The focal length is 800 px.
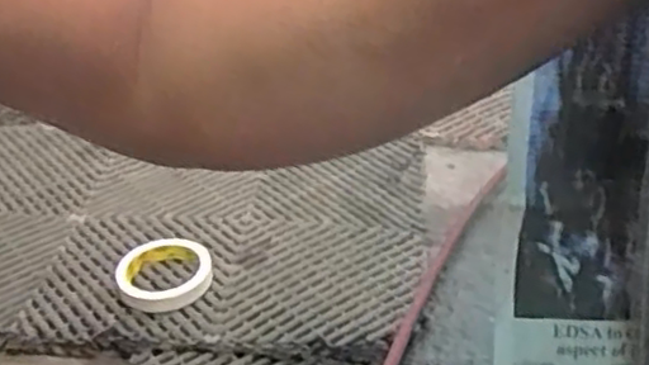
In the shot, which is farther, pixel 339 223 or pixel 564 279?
pixel 339 223

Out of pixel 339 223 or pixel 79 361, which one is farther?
pixel 339 223

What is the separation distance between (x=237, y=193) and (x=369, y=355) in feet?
0.95

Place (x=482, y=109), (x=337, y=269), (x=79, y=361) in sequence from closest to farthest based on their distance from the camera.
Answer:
1. (x=79, y=361)
2. (x=337, y=269)
3. (x=482, y=109)

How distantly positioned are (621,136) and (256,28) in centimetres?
23.1

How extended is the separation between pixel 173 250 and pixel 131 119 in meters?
0.55

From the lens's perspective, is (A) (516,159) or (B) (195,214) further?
(B) (195,214)

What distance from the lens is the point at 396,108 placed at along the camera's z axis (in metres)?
0.25

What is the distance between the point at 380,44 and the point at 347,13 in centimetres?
1.3

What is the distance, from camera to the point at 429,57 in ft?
0.74

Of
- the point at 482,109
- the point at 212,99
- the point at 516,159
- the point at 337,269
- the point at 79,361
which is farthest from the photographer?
the point at 482,109

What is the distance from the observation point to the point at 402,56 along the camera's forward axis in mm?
228

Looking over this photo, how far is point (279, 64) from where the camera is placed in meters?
0.25

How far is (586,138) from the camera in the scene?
0.41 m

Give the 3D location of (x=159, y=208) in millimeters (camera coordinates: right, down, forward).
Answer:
(-188, 30, 913)

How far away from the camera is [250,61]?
262mm

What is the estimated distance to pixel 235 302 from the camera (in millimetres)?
793

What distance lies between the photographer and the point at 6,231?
0.89 metres

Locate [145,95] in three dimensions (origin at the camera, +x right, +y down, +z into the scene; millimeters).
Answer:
(-65, -31, 290)

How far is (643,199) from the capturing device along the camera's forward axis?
0.42 meters

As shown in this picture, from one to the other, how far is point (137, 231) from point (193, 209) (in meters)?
0.07

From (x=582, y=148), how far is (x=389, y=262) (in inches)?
18.28

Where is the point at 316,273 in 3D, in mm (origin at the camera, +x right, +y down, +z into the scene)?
(-9, 94, 835)
